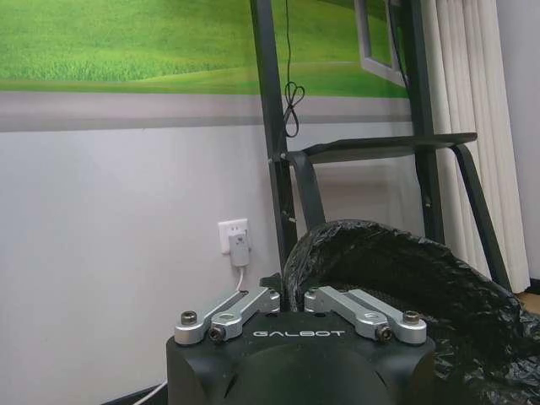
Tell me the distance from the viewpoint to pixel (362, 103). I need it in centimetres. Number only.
110.2
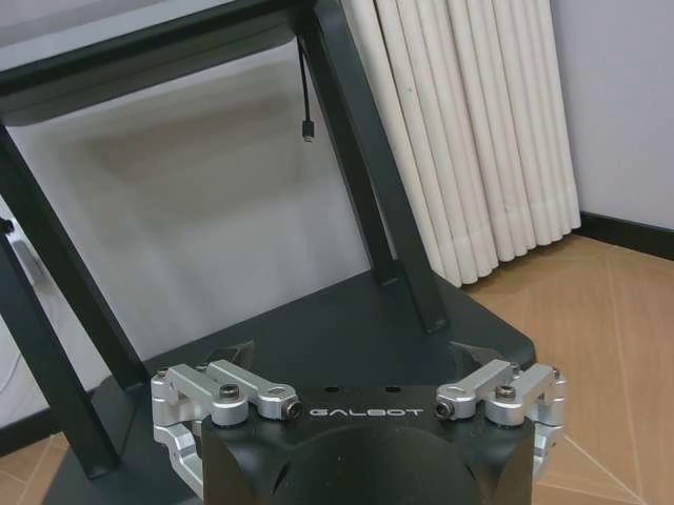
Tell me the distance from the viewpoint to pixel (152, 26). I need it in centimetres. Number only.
45.9
